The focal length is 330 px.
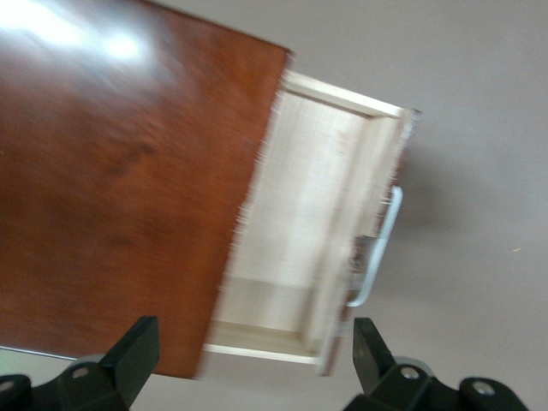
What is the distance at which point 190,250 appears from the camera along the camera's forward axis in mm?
315

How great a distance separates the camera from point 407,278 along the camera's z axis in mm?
589

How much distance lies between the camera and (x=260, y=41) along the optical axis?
28.0 cm

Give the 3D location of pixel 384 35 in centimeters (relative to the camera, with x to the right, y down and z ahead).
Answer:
(15.9, -25.7, 48.8)

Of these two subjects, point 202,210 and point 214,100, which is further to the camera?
point 202,210

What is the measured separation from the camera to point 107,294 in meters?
0.317

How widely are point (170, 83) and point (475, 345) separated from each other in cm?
70.5

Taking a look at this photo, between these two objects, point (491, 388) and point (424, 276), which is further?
point (424, 276)

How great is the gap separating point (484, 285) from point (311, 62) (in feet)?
1.658

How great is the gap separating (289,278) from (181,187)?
0.214 meters

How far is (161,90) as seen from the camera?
279 mm

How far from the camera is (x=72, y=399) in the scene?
9.7 centimetres

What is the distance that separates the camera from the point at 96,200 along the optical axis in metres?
0.295

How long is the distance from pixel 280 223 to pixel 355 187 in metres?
0.104

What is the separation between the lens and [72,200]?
293mm

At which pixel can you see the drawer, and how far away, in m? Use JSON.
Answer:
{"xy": [300, 239], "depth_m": 0.437}

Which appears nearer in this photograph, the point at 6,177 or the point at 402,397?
the point at 402,397

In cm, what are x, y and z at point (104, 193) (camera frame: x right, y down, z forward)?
(-15.3, -1.4, 29.4)
